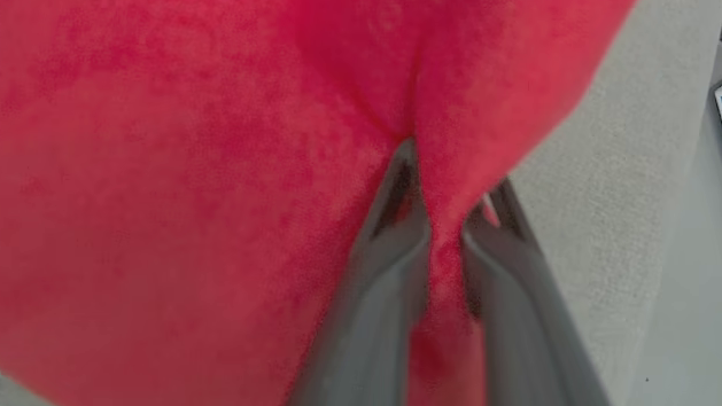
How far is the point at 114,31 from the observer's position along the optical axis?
0.14 meters

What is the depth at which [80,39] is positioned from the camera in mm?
134

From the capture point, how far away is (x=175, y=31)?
13.4 cm

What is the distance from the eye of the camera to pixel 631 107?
11.14 inches

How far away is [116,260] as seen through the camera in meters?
0.14

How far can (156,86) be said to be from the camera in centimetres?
13.6

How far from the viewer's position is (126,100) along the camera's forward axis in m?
0.14
